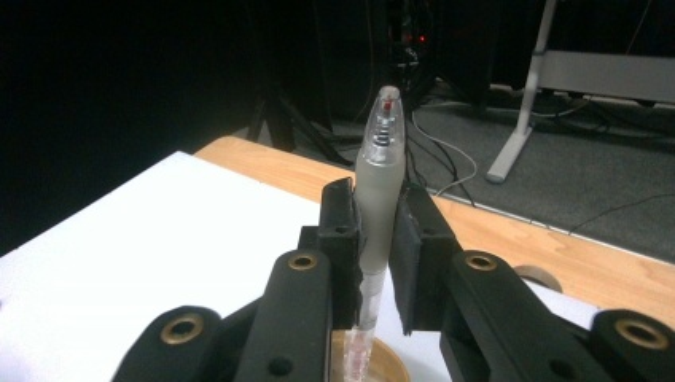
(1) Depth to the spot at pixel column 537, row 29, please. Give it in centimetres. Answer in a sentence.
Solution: From where the picture was taken, the spot at pixel column 537, row 29 is about 148 cm away.
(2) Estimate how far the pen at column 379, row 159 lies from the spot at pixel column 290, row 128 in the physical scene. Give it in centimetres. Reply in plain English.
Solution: Straight-line distance, the spot at pixel column 290, row 128 to the pen at column 379, row 159: 162 cm.
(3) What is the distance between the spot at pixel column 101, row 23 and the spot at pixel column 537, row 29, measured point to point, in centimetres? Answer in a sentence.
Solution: Going straight from the spot at pixel column 101, row 23 to the spot at pixel column 537, row 29 covers 161 cm.
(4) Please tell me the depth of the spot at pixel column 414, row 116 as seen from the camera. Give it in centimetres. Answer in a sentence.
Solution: The depth at the spot at pixel column 414, row 116 is 187 cm.
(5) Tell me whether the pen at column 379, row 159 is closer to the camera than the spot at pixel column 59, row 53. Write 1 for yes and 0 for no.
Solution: 1
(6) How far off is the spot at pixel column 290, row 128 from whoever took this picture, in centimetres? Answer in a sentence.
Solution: The distance from the camera to the spot at pixel column 290, row 128 is 167 cm.
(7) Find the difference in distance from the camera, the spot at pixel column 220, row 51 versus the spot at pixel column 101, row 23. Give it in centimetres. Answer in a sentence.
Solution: Relative to the camera, the spot at pixel column 220, row 51 is deeper than the spot at pixel column 101, row 23 by 38 cm.
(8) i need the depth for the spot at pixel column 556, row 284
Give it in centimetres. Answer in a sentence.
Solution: The distance between the lens and the spot at pixel column 556, row 284 is 33 cm.
